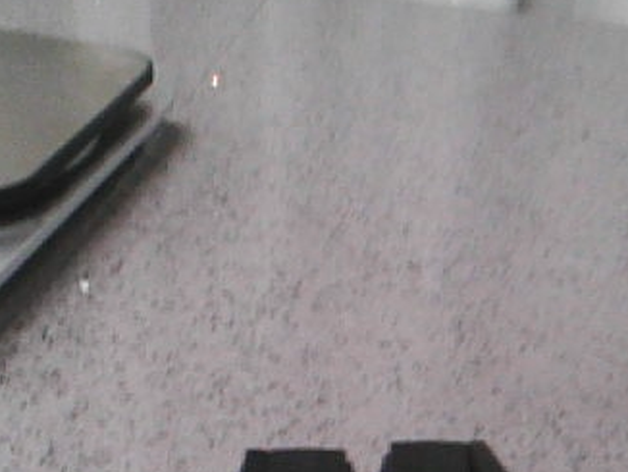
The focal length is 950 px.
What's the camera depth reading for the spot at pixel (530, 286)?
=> Around 35.7 centimeters
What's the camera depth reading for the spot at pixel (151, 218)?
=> Around 37.8 centimeters
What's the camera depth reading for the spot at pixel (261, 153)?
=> Around 44.1 centimeters
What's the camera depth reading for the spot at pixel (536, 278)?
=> Around 36.2 centimeters
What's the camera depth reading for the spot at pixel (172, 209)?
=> Around 38.6 centimeters
